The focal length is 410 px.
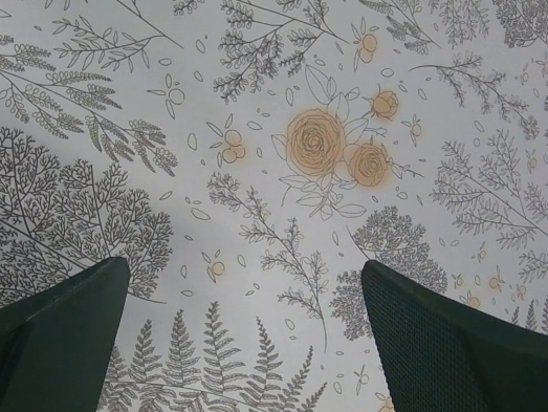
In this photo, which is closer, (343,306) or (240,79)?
(240,79)

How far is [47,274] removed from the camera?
0.621ft

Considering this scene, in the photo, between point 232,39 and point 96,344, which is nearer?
point 96,344

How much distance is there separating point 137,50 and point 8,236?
10.8 centimetres

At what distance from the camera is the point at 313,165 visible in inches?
9.71

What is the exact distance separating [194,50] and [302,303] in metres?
0.156

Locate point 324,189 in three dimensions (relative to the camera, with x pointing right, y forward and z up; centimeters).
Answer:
(3.0, 25.1, 1.0)

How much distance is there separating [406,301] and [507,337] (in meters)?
0.031

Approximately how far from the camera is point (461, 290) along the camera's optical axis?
1.001 feet

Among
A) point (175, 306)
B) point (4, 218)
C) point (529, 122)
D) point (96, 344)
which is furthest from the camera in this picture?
point (529, 122)

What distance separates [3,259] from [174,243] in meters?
0.081

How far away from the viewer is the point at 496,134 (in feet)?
1.010

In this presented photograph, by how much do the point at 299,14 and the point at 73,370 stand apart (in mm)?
213

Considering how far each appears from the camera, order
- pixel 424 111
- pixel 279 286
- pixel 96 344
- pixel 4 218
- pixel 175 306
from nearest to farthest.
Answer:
pixel 96 344
pixel 4 218
pixel 175 306
pixel 279 286
pixel 424 111

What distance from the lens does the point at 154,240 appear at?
210 millimetres

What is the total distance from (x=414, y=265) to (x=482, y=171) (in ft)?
0.286

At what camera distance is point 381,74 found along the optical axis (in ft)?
0.861

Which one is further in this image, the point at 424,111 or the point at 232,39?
the point at 424,111

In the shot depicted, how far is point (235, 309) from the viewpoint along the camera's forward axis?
0.760ft

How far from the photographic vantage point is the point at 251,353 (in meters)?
0.238

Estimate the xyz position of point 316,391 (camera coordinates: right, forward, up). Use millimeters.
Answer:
(27, 259, -118)

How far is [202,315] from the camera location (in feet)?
0.734

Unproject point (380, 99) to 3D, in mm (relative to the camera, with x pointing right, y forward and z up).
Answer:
(66, 263, 67)
